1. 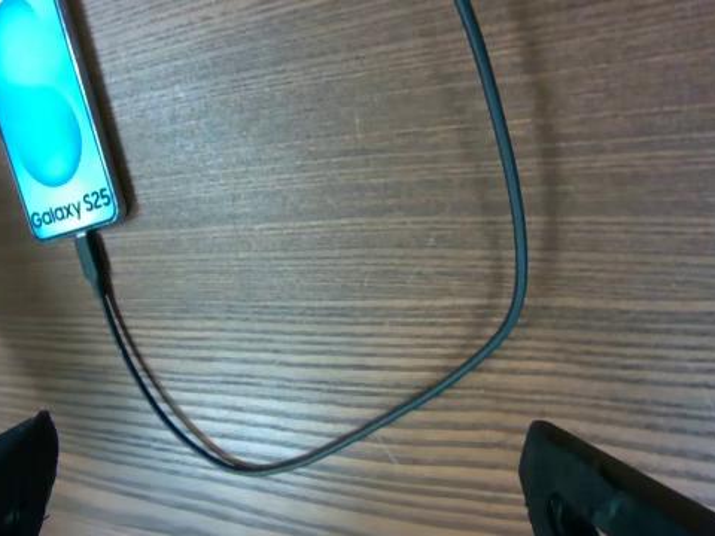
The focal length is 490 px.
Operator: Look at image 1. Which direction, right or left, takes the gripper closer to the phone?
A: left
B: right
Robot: A
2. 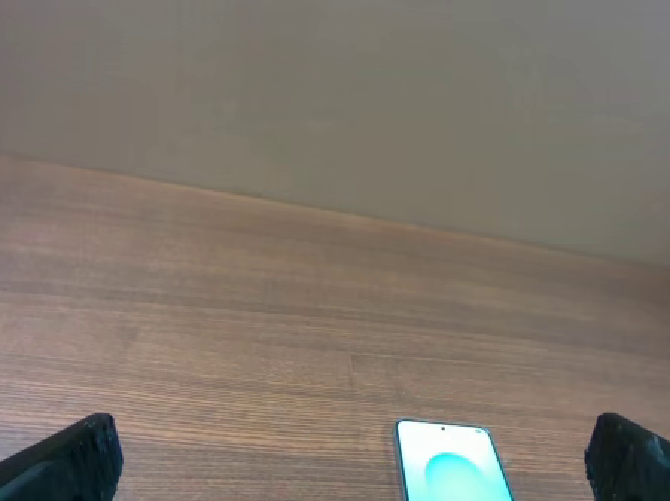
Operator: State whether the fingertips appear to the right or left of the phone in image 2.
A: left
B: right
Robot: A
